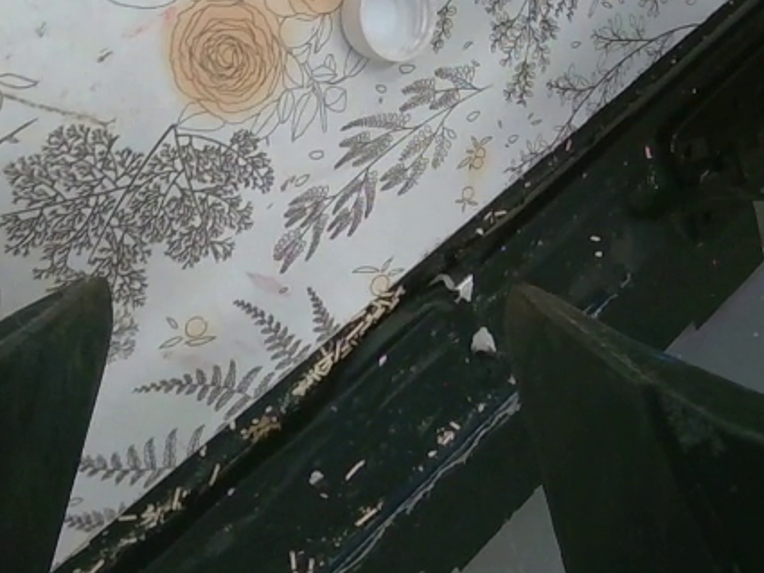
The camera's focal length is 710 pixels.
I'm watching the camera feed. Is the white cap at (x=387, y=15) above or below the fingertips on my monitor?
Above
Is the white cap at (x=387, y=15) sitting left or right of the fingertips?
Right
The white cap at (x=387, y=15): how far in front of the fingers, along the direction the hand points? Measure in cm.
12.4 centimeters
